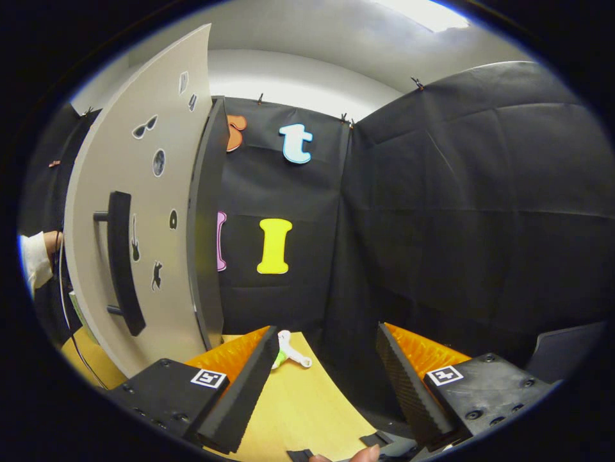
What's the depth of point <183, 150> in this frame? Close to 33.0cm.
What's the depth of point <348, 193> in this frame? Close to 115.8cm.
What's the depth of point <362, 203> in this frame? Close to 102.8cm.
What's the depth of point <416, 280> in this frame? Close to 65.2cm.
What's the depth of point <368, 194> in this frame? Close to 98.7cm.
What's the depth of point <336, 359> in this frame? Close to 110.6cm.
